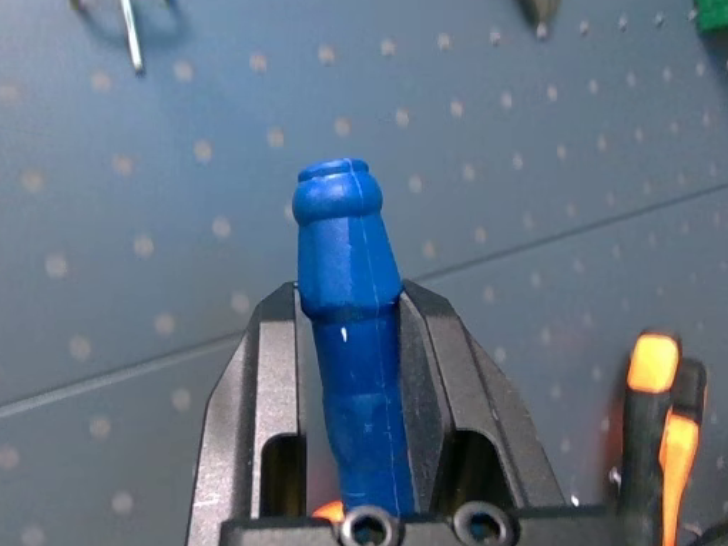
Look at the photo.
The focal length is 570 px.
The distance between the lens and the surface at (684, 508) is 262 mm.
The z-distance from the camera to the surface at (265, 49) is 167 mm.
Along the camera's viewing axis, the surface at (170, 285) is 152 mm out.
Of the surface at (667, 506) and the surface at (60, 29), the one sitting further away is the surface at (667, 506).
